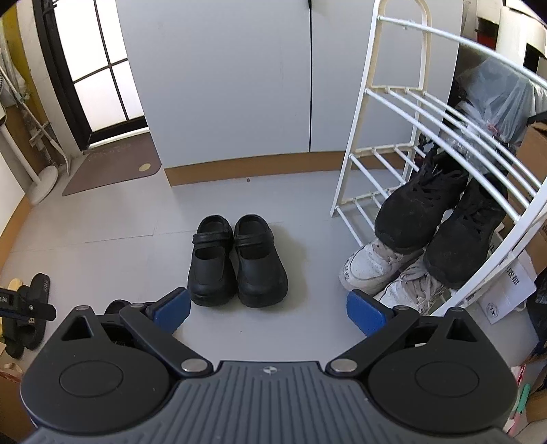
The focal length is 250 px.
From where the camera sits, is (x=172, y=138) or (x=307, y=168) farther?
(x=307, y=168)

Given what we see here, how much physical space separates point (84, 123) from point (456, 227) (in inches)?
64.70

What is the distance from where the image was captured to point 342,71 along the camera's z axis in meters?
0.577

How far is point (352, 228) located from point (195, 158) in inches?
20.79

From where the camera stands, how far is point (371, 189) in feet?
2.625

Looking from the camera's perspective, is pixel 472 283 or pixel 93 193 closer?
pixel 472 283

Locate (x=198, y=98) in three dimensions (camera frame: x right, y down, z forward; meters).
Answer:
(-0.203, -0.370, 0.616)

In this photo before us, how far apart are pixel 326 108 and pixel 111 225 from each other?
2.649 ft

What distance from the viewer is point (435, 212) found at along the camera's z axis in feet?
1.145

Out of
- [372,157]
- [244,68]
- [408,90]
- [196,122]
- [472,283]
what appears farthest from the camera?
[372,157]

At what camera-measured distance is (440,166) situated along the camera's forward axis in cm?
36.9

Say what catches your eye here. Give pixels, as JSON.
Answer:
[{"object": "white wire shoe rack", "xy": [402, 113]}]

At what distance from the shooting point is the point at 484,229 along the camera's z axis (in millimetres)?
304

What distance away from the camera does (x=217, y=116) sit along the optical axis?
667mm

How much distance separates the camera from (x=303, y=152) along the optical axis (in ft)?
2.579

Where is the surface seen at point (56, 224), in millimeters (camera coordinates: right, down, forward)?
(-931, -26, 801)

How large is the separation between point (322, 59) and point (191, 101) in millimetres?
379

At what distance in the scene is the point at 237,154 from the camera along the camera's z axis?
77.6 centimetres
